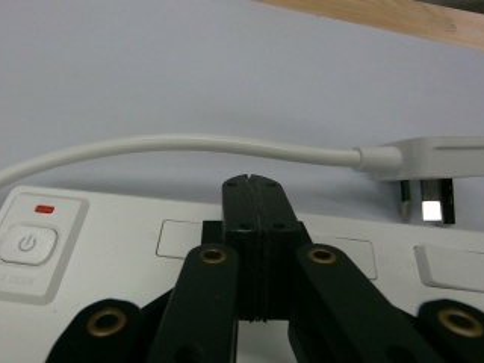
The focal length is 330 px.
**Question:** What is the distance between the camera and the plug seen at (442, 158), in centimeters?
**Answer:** 12.4 cm

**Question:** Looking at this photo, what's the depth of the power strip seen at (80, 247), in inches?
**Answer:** 4.4 in

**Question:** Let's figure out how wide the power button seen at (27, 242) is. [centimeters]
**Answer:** 1.8 cm

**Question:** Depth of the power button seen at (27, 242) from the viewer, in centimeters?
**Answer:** 11.2 cm

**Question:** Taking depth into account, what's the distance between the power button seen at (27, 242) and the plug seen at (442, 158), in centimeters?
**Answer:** 15.4 cm

